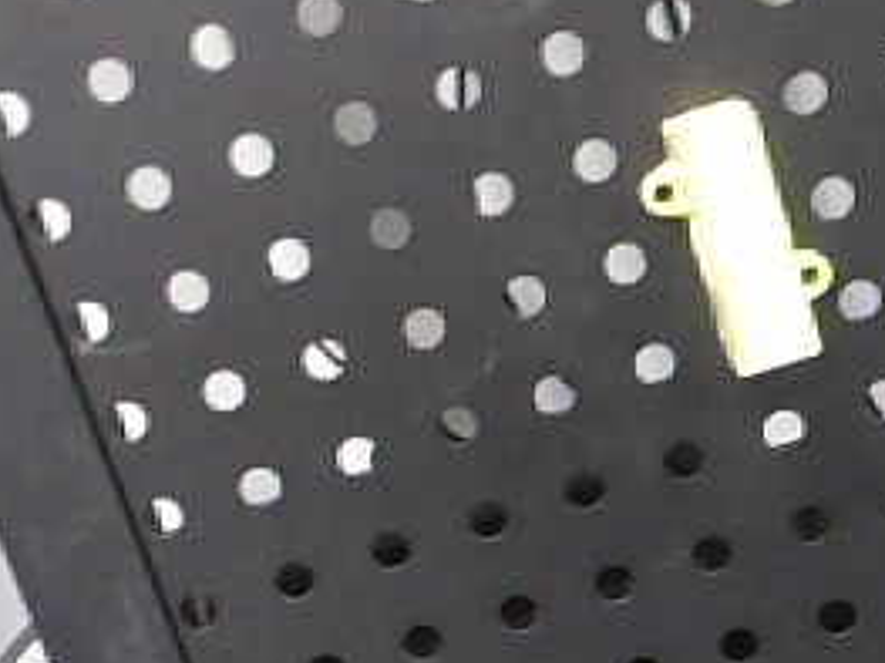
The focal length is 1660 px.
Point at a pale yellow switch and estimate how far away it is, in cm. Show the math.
Pixel: (738, 240)
Edge pixels: (681, 116), (795, 360)
Span in the image = √((795 − 681)² + (360 − 116)²) = 269 px
Physical span ≈ 3.8 cm
Distance from the camera = focal length × physical span ÷ span in the image = 1660 × 3.8 ÷ 269 = 23.4 cm
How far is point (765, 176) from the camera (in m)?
0.233
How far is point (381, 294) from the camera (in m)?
0.245
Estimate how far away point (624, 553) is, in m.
0.255
